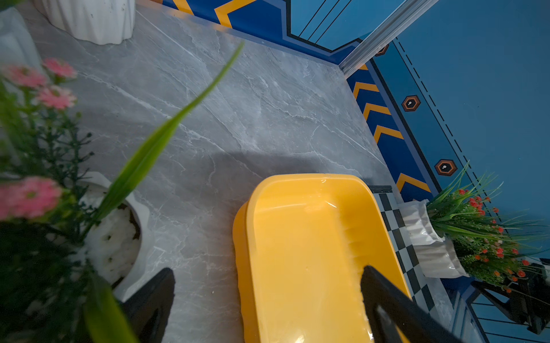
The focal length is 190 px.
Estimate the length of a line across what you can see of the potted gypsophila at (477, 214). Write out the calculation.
Real size ~ 24.5 cm
Endpoints: (469, 275), (482, 177)
Size in the image = sqrt((482 - 469)**2 + (275 - 177)**2) = 99 px
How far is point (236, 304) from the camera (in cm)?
21.3
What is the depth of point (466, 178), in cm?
51.5
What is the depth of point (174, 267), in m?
0.194
